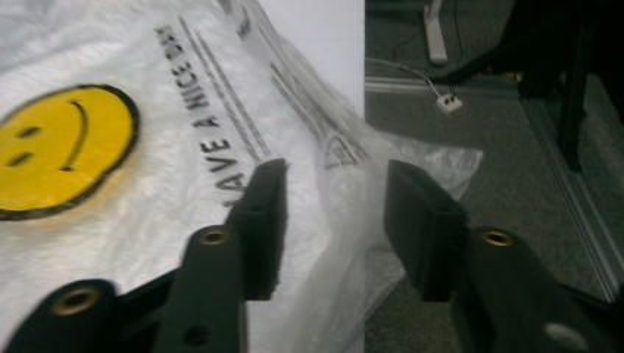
Question: Depth to the surface at [94, 259], please. [millimeters] Roughly is fine. Just the number.
Answer: 140

Question: What's the depth of the surface at [459, 97] in this frame? [millimeters] Roughly is fine. Just the number.
Answer: 1172

Question: how far away is the surface at [184, 183] from the surface at [459, 97]
[millimeters] Roughly is fine. Just the number.
Answer: 1215

Question: From the camera's point of view, how much farther is the surface at [122, 71] than the surface at [320, 105]? [millimeters] Roughly is fine. Just the number.
Answer: 40

Question: Find the real distance, not the image one, between the surface at [94, 259] and the surface at [122, 71]. [millimeters] Roughly is fine. Just the number.
Answer: 148

Question: Could you estimate how far the surface at [234, 155] is from the camera? [millimeters] Roughly is fine. Just the number.
Answer: 173

Question: Where along the depth axis is the surface at [184, 183], counting from the camera? [millimeters] Roughly is fine. Just the number.
Answer: 163

